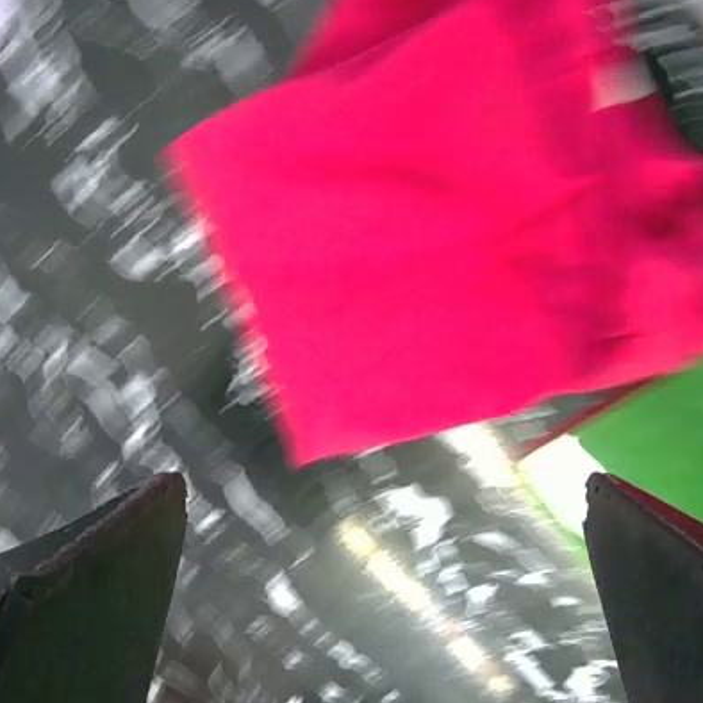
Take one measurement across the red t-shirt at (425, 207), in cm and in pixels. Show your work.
Physical size ≈ 20.5 cm
Edge pixels: (230, 288), (647, 117)
Size in pixels = √((647 - 230)² + (288 - 117)²) = 451 px
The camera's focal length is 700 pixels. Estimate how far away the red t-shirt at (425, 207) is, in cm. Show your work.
Depth = focal length × physical size / size in pixels = 700 × 20.5 / 451 = 31.8 cm
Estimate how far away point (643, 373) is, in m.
0.30
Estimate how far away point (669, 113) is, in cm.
28.4
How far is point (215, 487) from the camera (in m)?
0.45
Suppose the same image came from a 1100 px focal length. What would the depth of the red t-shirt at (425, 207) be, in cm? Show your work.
Depth = focal length × physical size / size in pixels = 1100 × 20.5 / 451 = 50.0 cm
